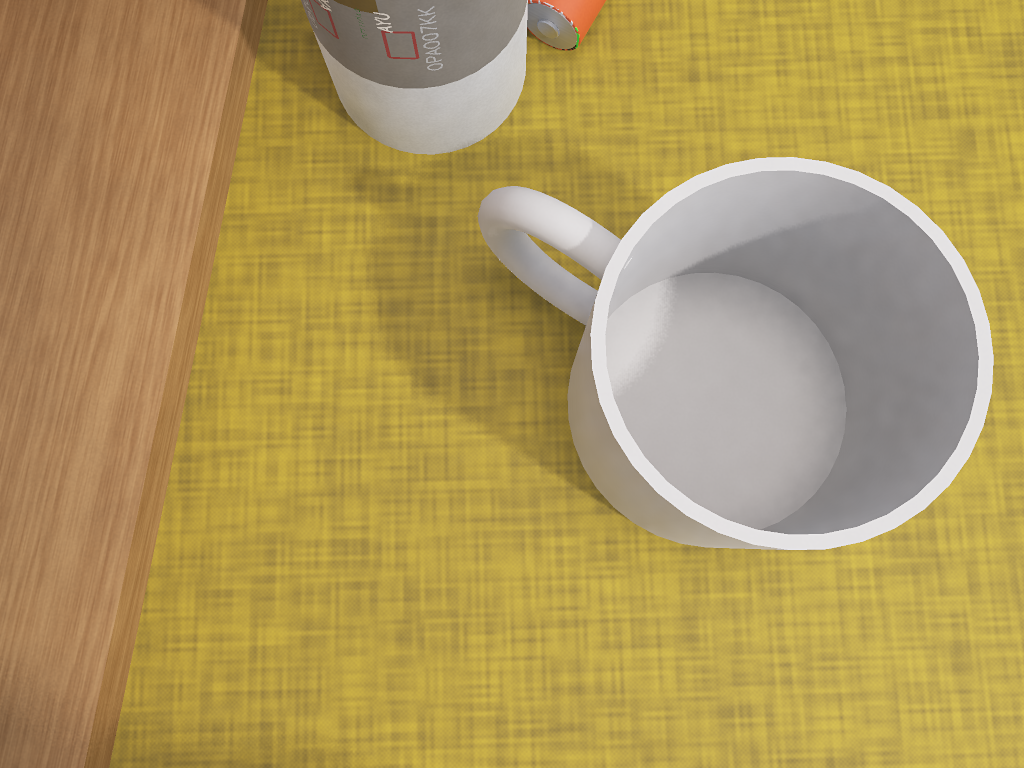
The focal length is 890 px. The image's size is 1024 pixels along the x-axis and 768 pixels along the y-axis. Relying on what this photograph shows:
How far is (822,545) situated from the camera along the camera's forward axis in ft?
0.571

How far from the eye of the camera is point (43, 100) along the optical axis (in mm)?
256

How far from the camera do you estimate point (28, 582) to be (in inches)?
9.14

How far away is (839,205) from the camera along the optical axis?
198mm

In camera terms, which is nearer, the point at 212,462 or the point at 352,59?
the point at 352,59

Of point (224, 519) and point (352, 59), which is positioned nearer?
point (352, 59)

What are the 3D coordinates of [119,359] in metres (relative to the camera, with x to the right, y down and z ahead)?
(-0.108, -0.007, 0.243)

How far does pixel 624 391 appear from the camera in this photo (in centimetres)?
25.3

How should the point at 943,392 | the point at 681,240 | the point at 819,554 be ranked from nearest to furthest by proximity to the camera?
the point at 943,392, the point at 681,240, the point at 819,554

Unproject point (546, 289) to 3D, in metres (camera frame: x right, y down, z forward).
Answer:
(0.009, -0.025, 0.239)

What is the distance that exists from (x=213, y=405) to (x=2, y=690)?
9.0 centimetres

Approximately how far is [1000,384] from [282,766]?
0.230m

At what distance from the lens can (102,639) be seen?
23.0cm

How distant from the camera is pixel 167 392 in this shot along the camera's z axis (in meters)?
0.244

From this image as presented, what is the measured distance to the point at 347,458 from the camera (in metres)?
0.254

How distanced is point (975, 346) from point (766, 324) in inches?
3.08

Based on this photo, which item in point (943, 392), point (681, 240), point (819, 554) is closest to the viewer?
point (943, 392)

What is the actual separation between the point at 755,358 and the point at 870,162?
0.073 meters

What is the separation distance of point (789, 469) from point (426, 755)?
0.127 metres

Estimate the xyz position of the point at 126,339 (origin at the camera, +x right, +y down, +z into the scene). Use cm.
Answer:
(-10.6, -1.2, 24.4)

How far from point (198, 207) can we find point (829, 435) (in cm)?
19.0

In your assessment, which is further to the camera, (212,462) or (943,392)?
(212,462)

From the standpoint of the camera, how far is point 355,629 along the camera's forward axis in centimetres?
24.6
